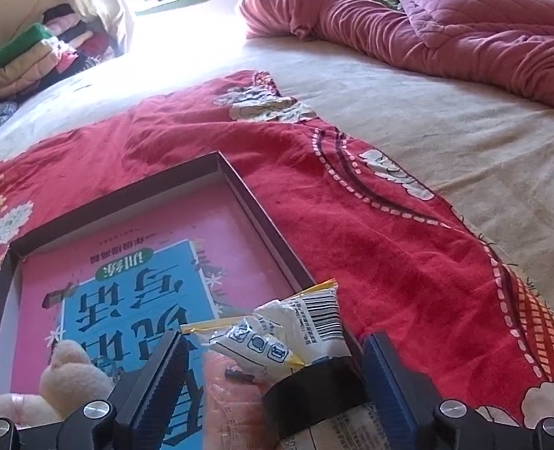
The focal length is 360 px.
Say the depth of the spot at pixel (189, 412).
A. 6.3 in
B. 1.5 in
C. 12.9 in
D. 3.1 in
A
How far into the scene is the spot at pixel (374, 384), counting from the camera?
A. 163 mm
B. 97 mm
B
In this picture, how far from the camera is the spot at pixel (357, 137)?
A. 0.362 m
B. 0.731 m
A
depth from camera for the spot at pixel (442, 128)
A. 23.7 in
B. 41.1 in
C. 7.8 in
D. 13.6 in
D
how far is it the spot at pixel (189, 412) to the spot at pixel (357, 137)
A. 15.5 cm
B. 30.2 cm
B
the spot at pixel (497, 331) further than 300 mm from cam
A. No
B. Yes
A
